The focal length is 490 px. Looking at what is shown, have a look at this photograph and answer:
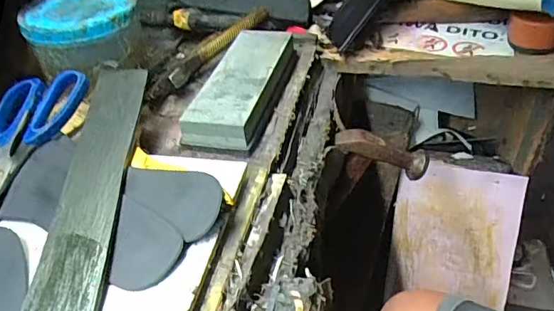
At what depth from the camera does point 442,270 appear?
2.429 feet

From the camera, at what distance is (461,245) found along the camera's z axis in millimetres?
723

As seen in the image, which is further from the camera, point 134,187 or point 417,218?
point 417,218

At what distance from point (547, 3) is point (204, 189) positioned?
1.372 feet

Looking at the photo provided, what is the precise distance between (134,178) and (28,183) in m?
0.08

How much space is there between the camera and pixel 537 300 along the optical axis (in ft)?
2.67

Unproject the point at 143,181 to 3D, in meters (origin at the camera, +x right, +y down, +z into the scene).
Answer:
(-0.100, 0.020, 0.366)

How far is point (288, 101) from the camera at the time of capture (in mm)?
485

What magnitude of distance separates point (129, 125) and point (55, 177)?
70 mm

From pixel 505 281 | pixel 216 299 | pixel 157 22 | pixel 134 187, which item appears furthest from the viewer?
pixel 505 281

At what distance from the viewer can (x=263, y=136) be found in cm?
44.4

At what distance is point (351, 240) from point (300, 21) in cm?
34.7

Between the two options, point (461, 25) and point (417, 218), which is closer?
point (461, 25)

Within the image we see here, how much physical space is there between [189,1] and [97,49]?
185 mm

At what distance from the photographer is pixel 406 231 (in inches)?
29.53

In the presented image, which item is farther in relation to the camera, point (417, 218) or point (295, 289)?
point (417, 218)

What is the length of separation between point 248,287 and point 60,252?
12.6 cm

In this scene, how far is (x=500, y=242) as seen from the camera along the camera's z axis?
2.297ft

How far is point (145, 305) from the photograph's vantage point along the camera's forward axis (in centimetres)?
29.8

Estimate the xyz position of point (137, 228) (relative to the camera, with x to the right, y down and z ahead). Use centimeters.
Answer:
(-9.8, 5.1, 33.9)

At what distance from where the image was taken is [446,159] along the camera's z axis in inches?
28.07

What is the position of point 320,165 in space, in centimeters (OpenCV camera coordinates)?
(4.2, 1.0, 47.2)

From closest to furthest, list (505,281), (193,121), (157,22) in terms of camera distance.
1. (193,121)
2. (157,22)
3. (505,281)
